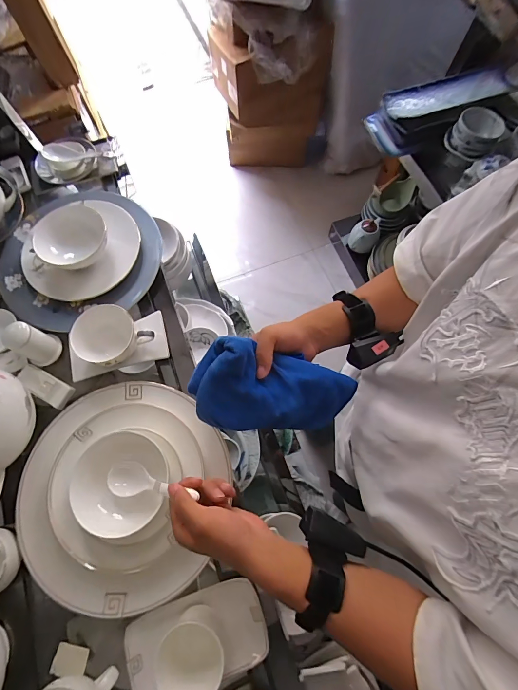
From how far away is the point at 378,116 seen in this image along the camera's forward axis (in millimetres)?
1083

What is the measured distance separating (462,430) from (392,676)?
23.4cm

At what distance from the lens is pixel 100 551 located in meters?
0.395

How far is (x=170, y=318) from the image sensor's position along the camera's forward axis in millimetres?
533

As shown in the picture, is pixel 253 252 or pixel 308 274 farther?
pixel 253 252

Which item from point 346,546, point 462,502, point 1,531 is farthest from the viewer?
point 1,531

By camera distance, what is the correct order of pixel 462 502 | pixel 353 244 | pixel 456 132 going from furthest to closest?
pixel 353 244
pixel 456 132
pixel 462 502

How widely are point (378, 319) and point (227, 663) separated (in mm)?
445

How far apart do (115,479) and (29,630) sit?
0.708ft

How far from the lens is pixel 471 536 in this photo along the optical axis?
25.9 cm

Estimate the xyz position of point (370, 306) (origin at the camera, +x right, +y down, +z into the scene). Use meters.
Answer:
(0.147, -0.052, 0.439)

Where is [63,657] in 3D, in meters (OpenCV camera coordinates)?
(-0.225, 0.359, 0.382)

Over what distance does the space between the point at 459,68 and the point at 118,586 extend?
1607 millimetres

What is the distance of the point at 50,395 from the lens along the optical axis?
0.474 metres

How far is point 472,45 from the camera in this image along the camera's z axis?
106.2cm

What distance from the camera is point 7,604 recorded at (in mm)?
413

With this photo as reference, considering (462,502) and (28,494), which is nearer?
(462,502)

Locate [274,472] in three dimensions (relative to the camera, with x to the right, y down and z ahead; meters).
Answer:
(0.039, 0.316, 0.825)

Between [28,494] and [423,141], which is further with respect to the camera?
[423,141]

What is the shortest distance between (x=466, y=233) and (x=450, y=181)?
112.5cm

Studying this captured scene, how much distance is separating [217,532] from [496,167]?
1.236m

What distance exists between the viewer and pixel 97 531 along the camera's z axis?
368 millimetres

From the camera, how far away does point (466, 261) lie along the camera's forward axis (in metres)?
0.307
